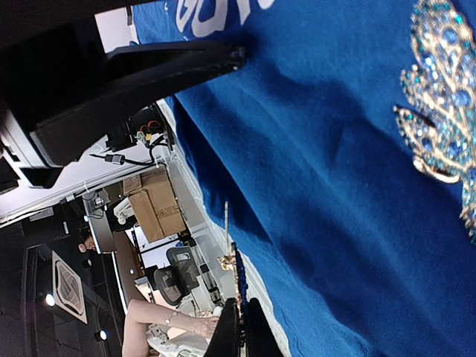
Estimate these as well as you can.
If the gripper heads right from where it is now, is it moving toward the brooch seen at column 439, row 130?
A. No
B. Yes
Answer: B
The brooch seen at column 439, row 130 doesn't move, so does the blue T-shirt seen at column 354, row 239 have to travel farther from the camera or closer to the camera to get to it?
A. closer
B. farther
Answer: A
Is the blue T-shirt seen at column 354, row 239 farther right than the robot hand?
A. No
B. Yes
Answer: B
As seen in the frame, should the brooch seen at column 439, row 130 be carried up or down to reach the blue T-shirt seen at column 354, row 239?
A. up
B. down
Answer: B
